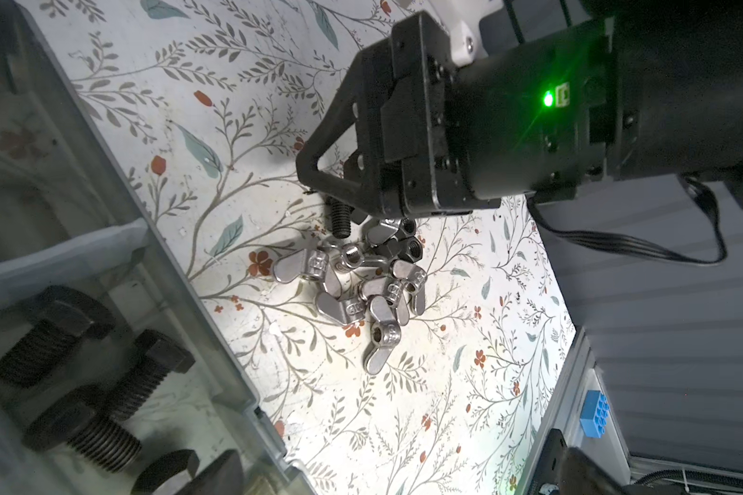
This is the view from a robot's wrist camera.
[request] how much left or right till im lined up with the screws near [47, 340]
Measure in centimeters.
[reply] left: 13.2 centimeters
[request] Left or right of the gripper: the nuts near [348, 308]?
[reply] left
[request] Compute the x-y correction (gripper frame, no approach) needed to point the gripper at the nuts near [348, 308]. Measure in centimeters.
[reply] left: 3.3 centimeters; down: 2.3 centimeters
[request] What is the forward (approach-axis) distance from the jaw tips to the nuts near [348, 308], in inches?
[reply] 4.9 inches
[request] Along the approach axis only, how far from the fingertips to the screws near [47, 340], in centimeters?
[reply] 3.9 centimeters
